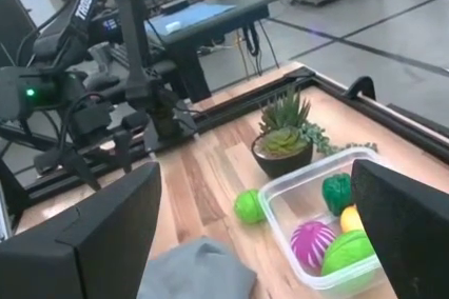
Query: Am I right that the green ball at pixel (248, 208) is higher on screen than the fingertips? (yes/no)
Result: No
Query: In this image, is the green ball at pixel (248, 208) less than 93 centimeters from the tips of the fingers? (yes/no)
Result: Yes
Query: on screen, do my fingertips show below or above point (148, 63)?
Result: Below
